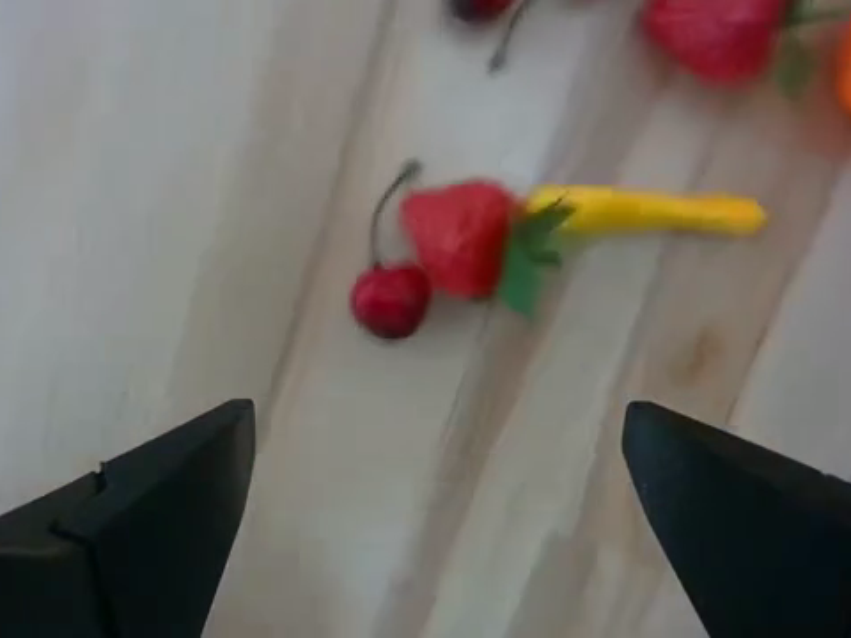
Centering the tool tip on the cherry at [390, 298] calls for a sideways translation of 1.0 cm to the left.
